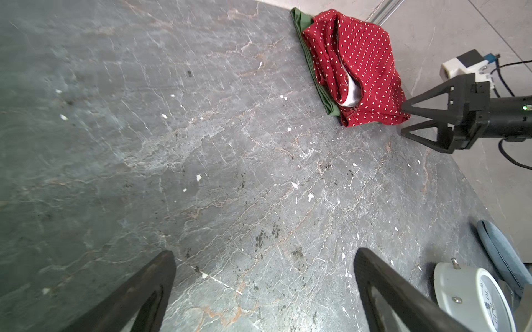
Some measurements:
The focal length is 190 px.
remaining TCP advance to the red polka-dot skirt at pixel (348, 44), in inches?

12.1 in

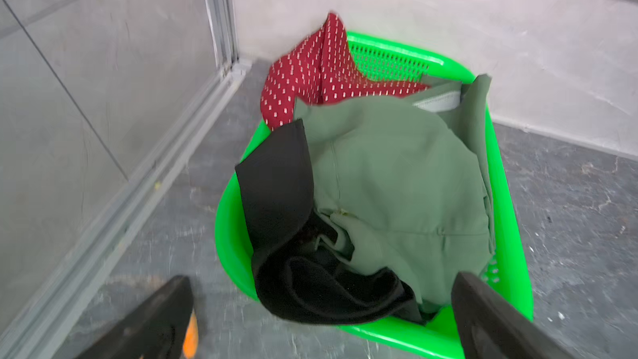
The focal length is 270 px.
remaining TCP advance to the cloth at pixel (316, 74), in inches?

11.6 in

